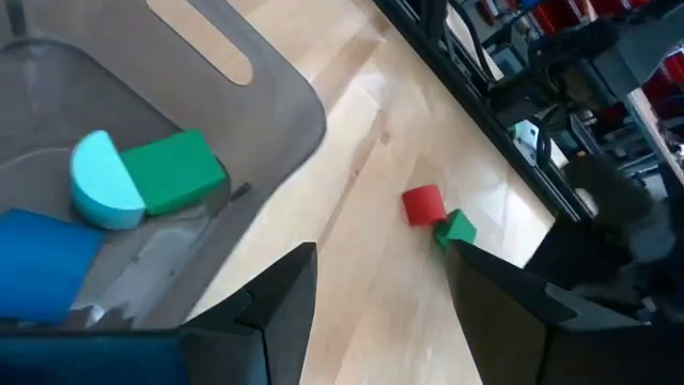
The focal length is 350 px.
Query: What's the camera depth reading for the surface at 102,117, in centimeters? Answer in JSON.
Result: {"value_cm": 16.9}
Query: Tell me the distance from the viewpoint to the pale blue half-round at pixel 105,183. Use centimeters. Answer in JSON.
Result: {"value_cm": 13.2}
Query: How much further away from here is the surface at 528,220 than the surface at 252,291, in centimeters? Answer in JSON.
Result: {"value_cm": 38.0}
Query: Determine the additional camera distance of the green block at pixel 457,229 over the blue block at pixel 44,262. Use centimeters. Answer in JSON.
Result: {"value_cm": 18.5}
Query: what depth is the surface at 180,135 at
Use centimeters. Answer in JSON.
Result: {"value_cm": 16.7}
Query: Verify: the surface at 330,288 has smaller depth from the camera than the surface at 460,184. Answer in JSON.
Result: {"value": true}
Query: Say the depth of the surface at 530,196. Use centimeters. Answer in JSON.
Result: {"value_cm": 48.2}
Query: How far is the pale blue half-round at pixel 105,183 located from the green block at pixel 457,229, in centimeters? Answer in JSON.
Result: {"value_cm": 25.9}
